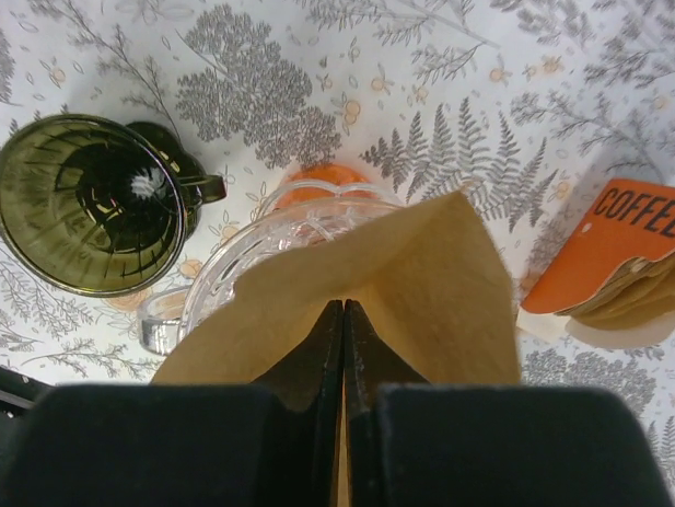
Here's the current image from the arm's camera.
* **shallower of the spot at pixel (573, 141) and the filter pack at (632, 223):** The filter pack at (632, 223).
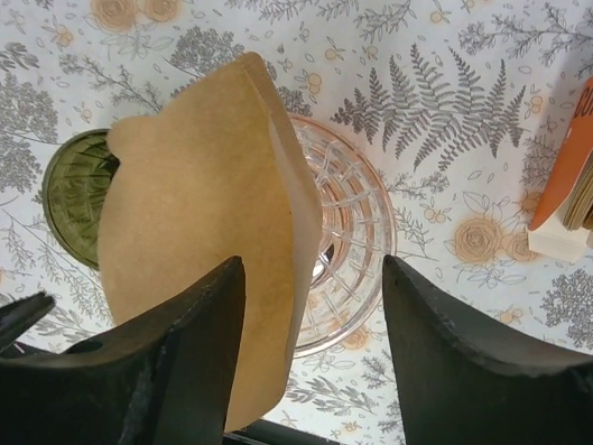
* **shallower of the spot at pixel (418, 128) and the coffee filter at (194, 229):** The coffee filter at (194, 229).
